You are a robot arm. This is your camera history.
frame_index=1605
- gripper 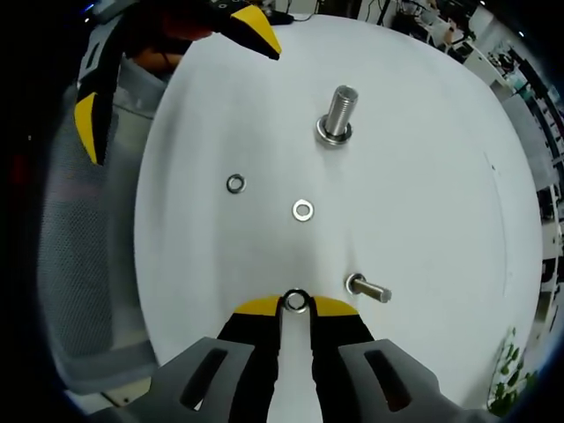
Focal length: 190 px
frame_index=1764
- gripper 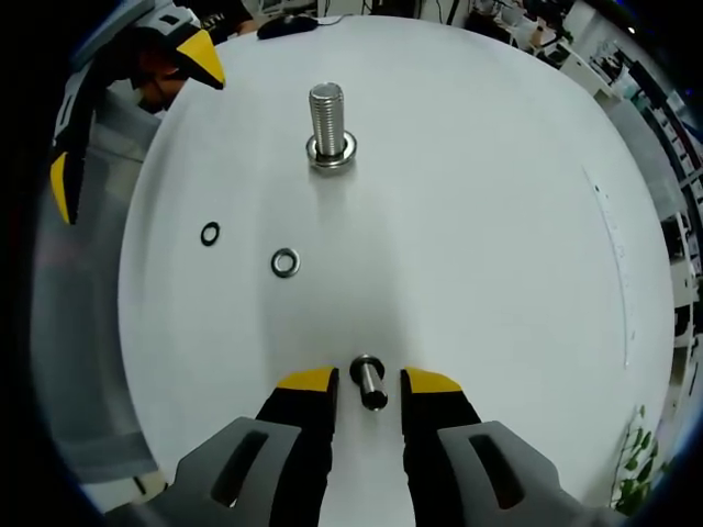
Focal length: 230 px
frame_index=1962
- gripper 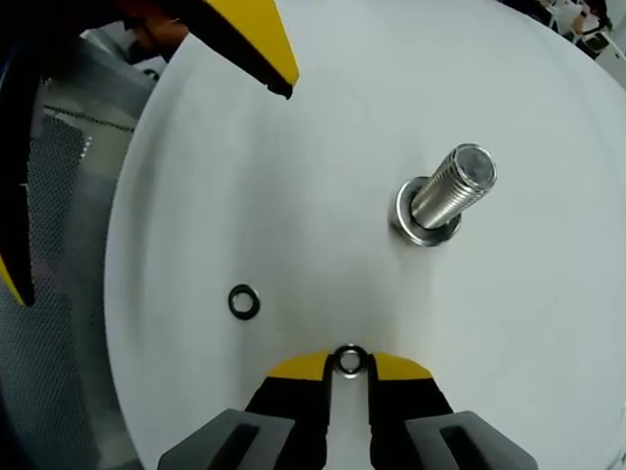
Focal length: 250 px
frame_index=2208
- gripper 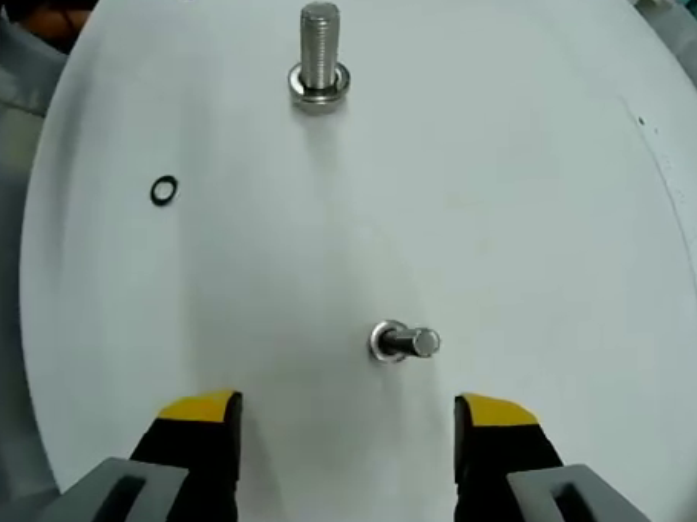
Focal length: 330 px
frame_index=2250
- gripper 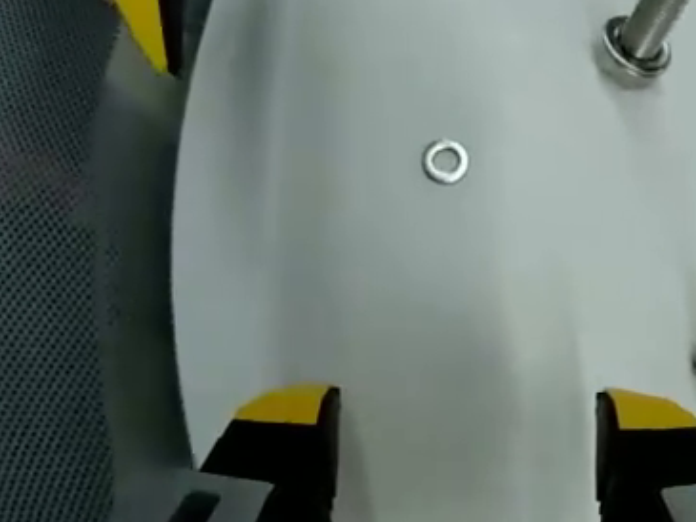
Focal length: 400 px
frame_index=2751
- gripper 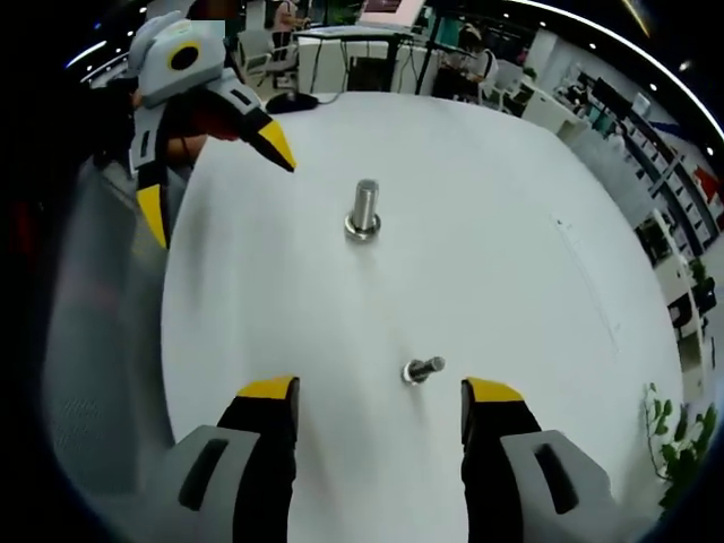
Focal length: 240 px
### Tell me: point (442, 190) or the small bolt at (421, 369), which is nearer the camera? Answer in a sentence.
Of point (442, 190) and the small bolt at (421, 369), nearest the camera position is the small bolt at (421, 369).

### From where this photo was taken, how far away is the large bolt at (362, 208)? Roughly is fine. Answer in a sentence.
The z-distance from the camera to the large bolt at (362, 208) is 0.21 metres.

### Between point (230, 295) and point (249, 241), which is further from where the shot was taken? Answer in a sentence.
Depth comparison of point (249, 241) and point (230, 295): the farther is point (249, 241).

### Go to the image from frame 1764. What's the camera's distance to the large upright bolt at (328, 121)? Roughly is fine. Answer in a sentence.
The depth of the large upright bolt at (328, 121) is 0.11 metres.

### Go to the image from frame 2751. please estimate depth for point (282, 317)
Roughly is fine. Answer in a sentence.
The scene depth at point (282, 317) is 0.20 metres.

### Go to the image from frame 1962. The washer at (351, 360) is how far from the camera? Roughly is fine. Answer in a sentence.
The washer at (351, 360) sits 0.12 metres from the camera.

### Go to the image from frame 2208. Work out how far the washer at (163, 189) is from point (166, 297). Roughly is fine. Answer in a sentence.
The Euclidean distance from the washer at (163, 189) to point (166, 297) measures 0.06 metres.

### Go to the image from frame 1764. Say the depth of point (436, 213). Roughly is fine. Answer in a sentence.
The scene depth at point (436, 213) is 0.16 metres.

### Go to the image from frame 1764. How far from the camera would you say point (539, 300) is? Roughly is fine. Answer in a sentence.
Point (539, 300) sits 0.14 metres from the camera.

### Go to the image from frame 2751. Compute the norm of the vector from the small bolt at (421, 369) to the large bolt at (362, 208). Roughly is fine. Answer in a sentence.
Between the small bolt at (421, 369) and the large bolt at (362, 208), the distance is 0.14 metres.

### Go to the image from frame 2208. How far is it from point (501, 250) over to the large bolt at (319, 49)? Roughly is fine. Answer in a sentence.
The actual distance between point (501, 250) and the large bolt at (319, 49) is close to 0.14 metres.

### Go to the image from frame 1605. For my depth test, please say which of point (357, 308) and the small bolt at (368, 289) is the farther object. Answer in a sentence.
Of point (357, 308) and the small bolt at (368, 289), the one sitting further away is point (357, 308).

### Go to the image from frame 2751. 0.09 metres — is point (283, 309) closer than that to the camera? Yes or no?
no

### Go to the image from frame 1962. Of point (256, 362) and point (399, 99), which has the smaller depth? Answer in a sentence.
Depth-wise, of point (256, 362) and point (399, 99), the nearer is point (256, 362).

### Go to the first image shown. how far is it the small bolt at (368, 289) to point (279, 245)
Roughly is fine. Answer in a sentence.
Between the small bolt at (368, 289) and point (279, 245), the distance is 0.08 metres.

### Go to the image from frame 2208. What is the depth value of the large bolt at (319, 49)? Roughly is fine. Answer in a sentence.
From where the picture was taken, the large bolt at (319, 49) is about 0.14 metres away.

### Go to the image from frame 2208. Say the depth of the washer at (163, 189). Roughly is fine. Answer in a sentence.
From where the picture was taken, the washer at (163, 189) is about 0.16 metres away.

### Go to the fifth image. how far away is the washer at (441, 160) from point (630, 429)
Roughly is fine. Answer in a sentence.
The real-world distance between point (630, 429) and the washer at (441, 160) is approximately 0.12 metres.

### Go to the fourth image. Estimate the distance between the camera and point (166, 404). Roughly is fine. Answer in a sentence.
Seen from the camera, point (166, 404) lies at a depth of 0.13 metres.

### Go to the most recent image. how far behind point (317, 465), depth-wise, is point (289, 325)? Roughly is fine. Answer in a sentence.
Point (289, 325) is more remote from the camera than point (317, 465) by 0.05 metres.

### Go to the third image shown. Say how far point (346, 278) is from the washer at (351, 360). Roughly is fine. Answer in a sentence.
The straight-line distance between point (346, 278) and the washer at (351, 360) is 0.04 metres.

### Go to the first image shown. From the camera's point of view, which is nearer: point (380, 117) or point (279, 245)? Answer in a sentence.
Of the two, point (380, 117) and point (279, 245), the one nearest the camera is point (279, 245).

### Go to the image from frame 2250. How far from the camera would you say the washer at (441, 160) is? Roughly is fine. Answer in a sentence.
The range from the camera to the washer at (441, 160) is 0.16 metres.

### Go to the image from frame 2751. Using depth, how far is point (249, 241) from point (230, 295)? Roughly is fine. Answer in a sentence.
The Euclidean distance from point (249, 241) to point (230, 295) measures 0.06 metres.

